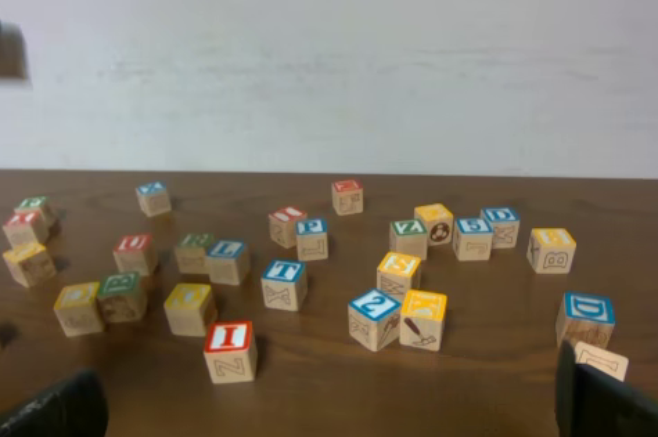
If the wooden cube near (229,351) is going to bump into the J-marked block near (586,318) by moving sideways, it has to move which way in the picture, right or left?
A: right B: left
A
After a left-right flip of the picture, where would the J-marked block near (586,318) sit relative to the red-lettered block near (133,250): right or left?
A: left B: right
A
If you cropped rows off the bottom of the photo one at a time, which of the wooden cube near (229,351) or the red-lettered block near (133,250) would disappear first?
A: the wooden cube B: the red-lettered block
A
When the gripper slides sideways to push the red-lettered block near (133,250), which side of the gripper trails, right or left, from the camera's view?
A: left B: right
B
